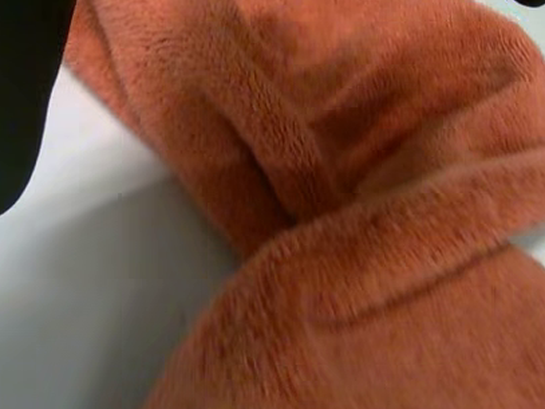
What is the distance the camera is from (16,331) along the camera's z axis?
15.6 centimetres

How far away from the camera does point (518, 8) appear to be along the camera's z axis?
0.442 metres

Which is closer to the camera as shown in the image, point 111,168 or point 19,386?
point 19,386

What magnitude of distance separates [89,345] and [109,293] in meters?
0.017

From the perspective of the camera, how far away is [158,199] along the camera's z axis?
0.191 meters

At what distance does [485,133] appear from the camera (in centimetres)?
18.2

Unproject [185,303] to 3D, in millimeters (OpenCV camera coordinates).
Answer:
(-28, 32, 176)

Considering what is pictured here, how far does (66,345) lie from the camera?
0.158 m

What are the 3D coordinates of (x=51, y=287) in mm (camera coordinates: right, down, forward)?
(-67, 25, 164)

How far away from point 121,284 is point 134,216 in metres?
0.025

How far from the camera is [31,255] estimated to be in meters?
0.168

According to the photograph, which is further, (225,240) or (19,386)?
(225,240)

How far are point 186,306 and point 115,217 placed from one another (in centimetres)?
3.8

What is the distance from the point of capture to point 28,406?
14.9cm

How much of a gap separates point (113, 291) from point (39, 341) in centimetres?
2.5

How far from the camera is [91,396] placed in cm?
15.5

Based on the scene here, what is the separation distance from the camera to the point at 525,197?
0.154 metres

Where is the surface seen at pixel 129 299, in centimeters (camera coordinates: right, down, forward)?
(-4.5, 3.0, 17.1)

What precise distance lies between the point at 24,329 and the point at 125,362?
30mm

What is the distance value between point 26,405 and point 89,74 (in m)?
0.120
